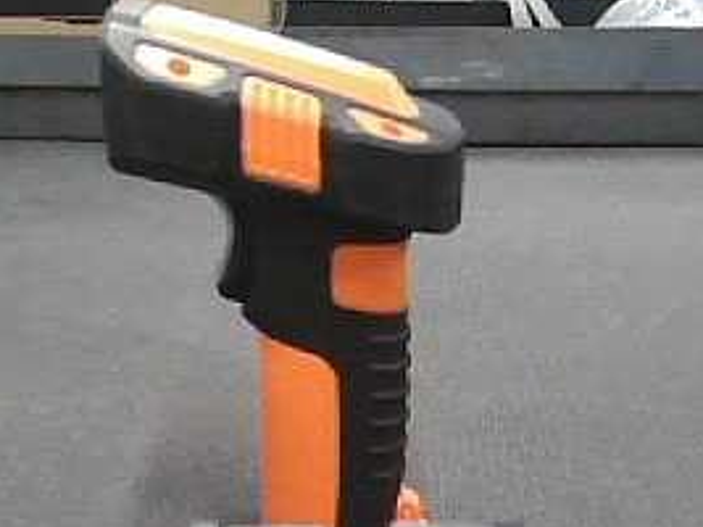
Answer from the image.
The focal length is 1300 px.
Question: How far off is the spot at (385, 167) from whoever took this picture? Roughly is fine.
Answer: 34 cm

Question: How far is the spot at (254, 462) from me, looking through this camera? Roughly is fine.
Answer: 50 cm

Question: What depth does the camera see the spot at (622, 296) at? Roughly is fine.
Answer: 67 cm

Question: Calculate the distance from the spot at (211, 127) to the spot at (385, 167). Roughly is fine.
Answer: 5 cm

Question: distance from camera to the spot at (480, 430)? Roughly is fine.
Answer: 52 cm

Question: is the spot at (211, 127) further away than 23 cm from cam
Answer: yes

